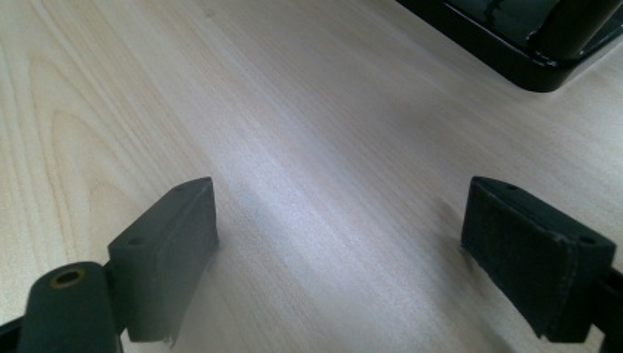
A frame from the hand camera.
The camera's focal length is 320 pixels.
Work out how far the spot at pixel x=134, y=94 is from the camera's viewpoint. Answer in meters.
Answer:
0.135 meters
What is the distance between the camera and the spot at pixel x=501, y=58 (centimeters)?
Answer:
13.3 centimeters
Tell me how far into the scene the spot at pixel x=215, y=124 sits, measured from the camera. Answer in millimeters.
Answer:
127 millimeters
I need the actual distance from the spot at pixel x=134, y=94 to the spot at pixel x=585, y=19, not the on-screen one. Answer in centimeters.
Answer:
17.2 centimeters
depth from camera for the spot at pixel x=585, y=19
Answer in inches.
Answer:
4.3 inches
